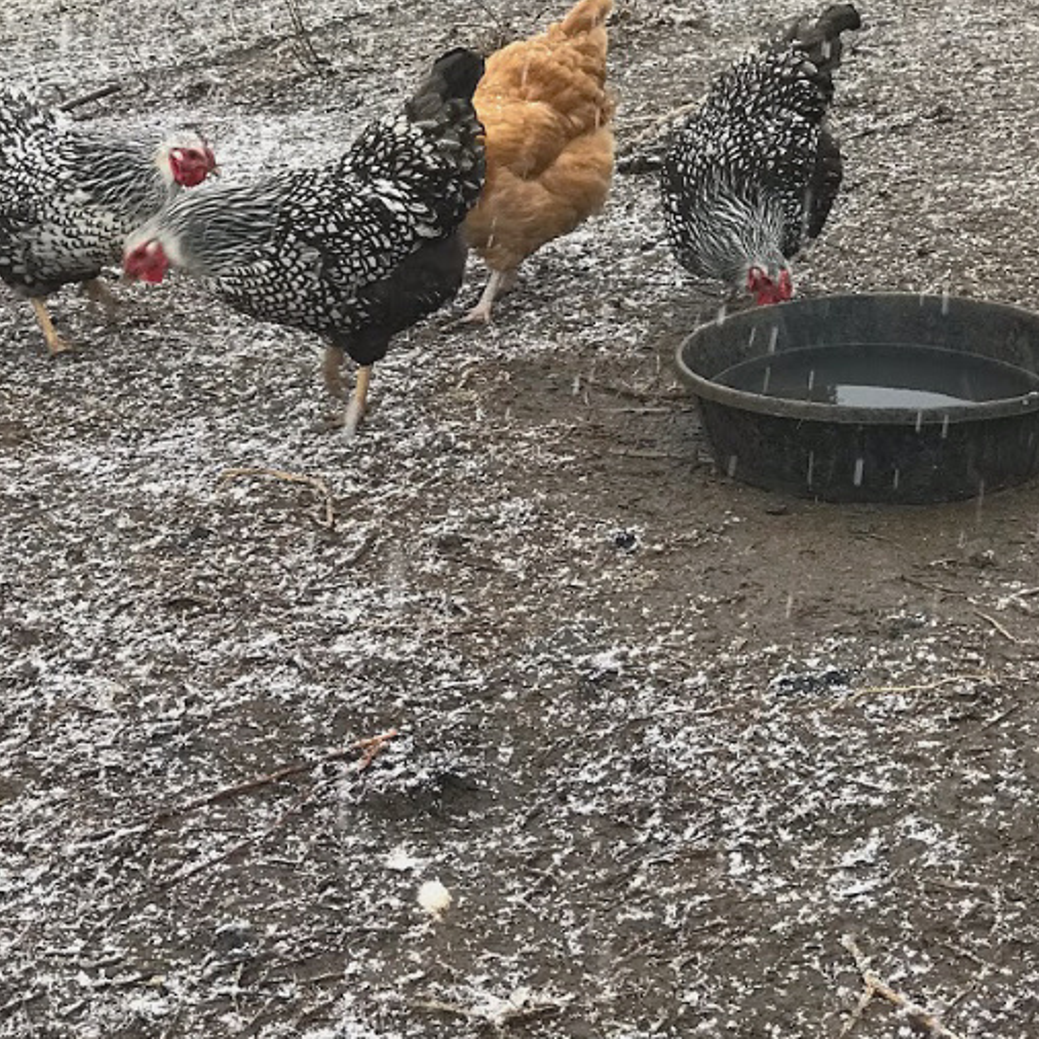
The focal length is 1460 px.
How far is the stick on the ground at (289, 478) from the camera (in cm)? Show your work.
Opposite edges: (222, 469), (335, 523)
Actual size: about 36.1 cm
Size in pixels = sqrt((335 - 222)^2 + (523 - 469)^2) = 125 px
Depth = focal length * actual size / size in pixels = 1460 * 36.1 / 125 = 421.6 cm
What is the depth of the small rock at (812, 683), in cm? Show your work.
Opposite edges: (774, 686), (851, 675)
Actual size: about 17.3 cm
Size in pixels = sqrt((851 - 774)^2 + (686 - 675)^2) = 78 px
Depth = focal length * actual size / size in pixels = 1460 * 17.3 / 78 = 323.8 cm
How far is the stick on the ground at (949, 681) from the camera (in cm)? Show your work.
Opposite edges: (847, 695), (991, 682)
Actual size: about 31.4 cm
Size in pixels = sqrt((991 - 847)^2 + (695 - 682)^2) = 145 px
Depth = focal length * actual size / size in pixels = 1460 * 31.4 / 145 = 316.2 cm
